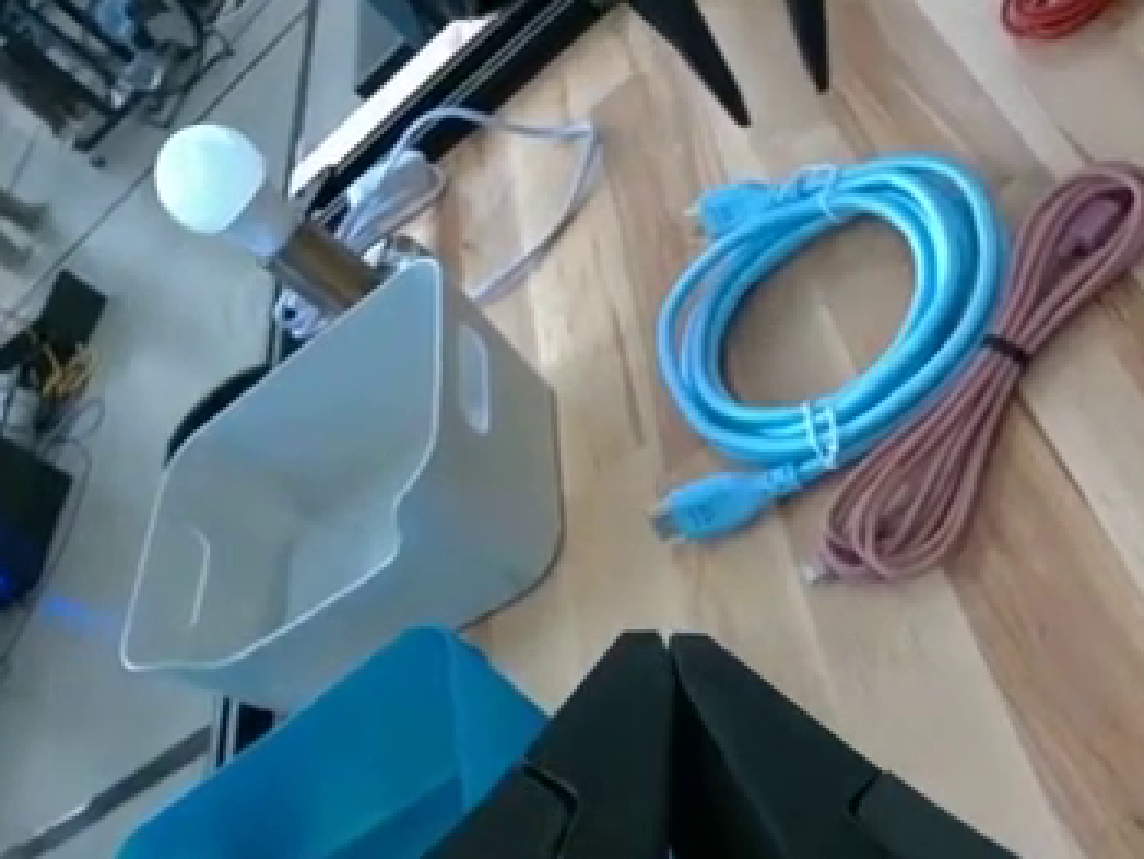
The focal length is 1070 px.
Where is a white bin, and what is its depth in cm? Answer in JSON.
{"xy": [355, 522], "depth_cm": 54.5}
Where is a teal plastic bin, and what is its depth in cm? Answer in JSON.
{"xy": [355, 785], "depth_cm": 40.9}
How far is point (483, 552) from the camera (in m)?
0.416
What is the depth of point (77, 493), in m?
3.494
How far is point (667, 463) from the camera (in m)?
0.424
